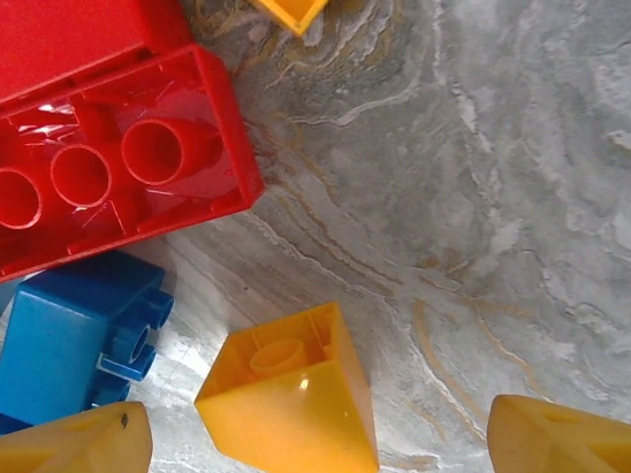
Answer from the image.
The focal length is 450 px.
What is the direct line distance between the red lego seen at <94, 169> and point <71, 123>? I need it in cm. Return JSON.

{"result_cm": 1.3}

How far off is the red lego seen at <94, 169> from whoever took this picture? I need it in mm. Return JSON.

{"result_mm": 96}

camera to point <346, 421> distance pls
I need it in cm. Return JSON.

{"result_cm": 9.1}

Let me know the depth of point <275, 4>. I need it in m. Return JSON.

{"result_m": 0.080}

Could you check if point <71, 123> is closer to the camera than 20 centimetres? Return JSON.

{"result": true}

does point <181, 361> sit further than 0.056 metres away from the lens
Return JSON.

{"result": true}

